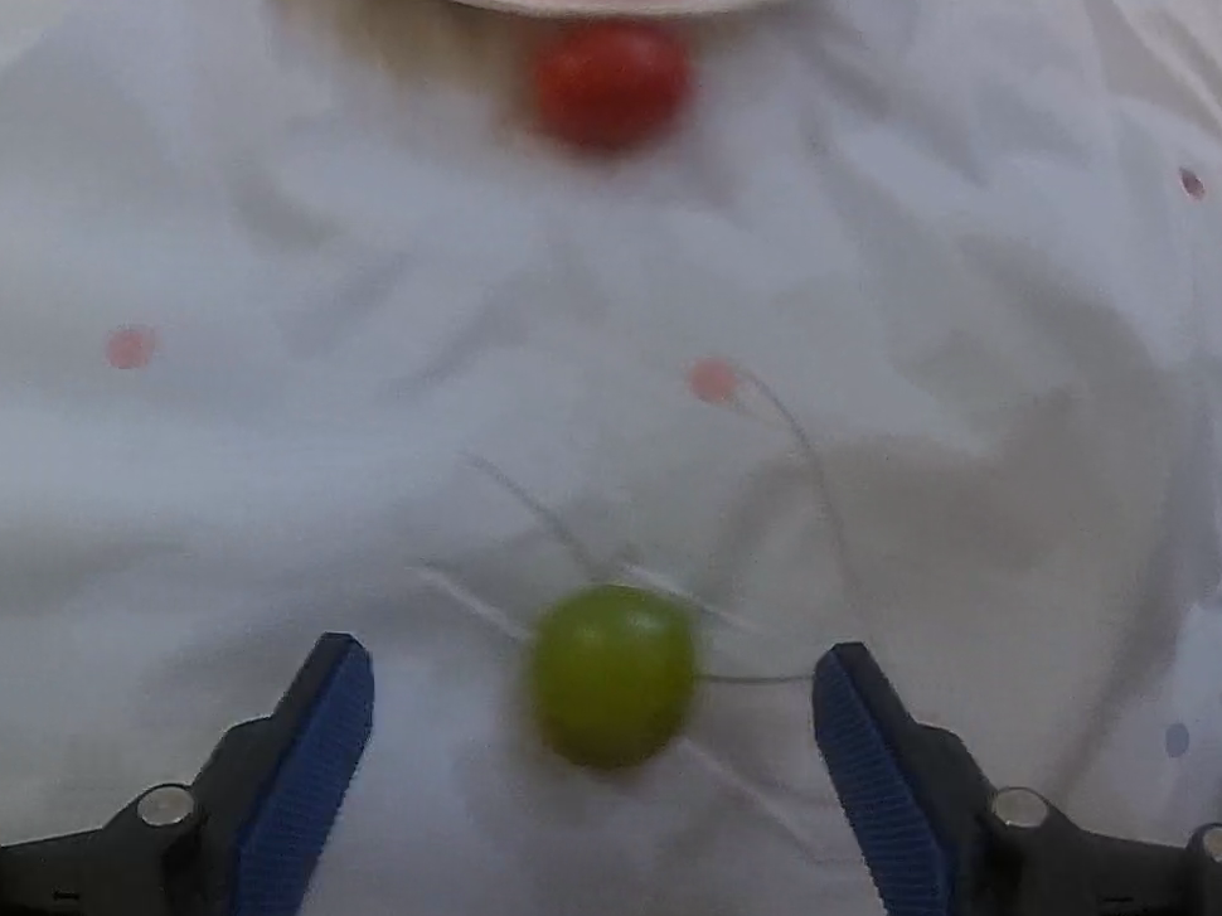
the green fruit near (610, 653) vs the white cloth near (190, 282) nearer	the green fruit
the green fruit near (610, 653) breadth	2.8 cm
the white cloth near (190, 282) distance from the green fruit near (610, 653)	11.9 cm
